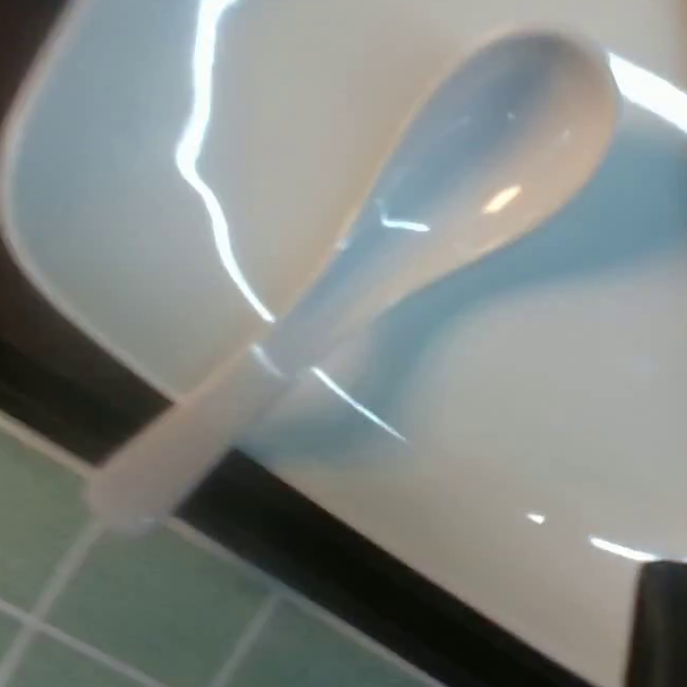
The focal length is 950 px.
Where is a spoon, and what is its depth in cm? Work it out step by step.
Location: (510, 131)
Edge pixels: (117, 528), (598, 48)
Size in pixels = √((598 - 117)² + (528 - 48)²) = 680 px
True size ≈ 15.4 cm
Distance from the camera = focal length · true size / size in pixels = 950 · 15.4 / 680 = 21.5 cm
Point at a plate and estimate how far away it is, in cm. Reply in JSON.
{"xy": [519, 431], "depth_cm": 22.8}
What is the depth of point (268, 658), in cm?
24.7
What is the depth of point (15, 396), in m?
0.242
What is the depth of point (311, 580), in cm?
24.2
